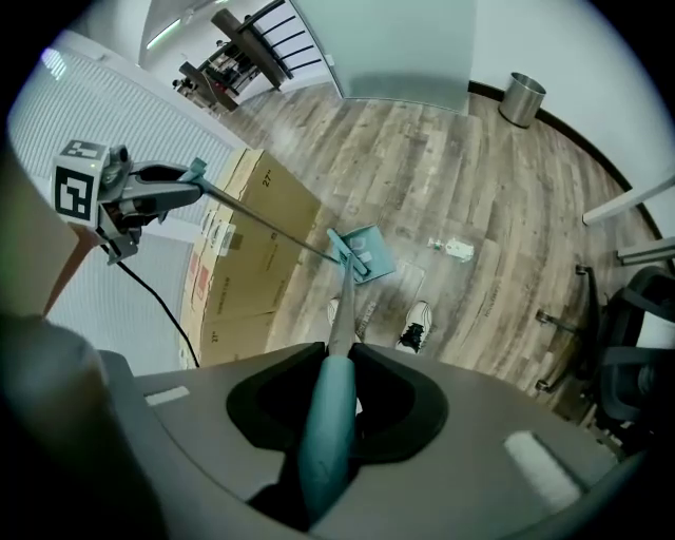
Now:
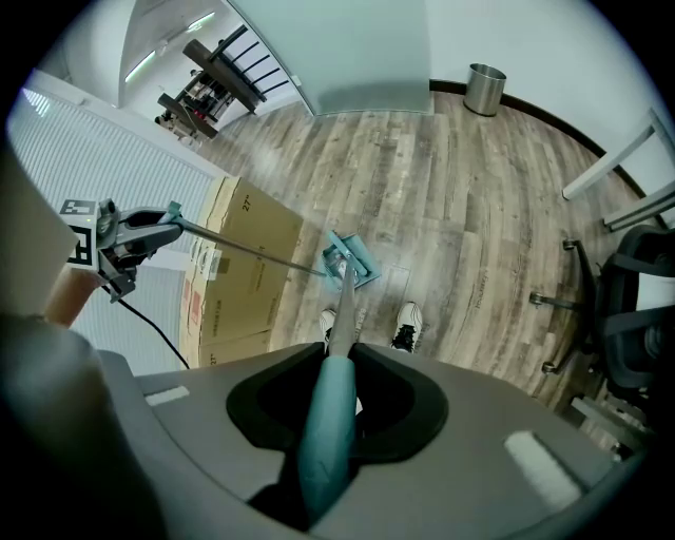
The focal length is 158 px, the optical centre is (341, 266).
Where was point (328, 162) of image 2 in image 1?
[353, 148]
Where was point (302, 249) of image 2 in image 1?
[316, 233]
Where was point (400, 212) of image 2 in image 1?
[423, 209]
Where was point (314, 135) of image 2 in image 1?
[341, 118]
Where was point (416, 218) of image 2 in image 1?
[438, 218]
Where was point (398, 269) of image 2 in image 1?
[413, 266]
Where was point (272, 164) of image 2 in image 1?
[293, 142]
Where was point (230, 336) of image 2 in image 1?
[234, 315]
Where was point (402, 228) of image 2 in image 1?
[423, 225]
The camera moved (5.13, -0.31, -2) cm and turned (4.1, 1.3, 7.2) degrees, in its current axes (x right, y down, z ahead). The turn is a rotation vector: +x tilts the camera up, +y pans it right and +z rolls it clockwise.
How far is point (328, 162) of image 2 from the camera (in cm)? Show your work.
In image 1: (353, 148)
Lens distortion: too large to triangulate
Depth ≈ 90.2 cm
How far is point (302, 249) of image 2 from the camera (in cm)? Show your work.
In image 1: (316, 233)
Lens distortion: small
With the camera's turn undone = (316, 233) rotated by (-4.1, -1.3, -7.2) degrees = (309, 248)
Disparity in x = 309 − 302 = 7 px, too small to triangulate
Depth ≈ 88.3 cm
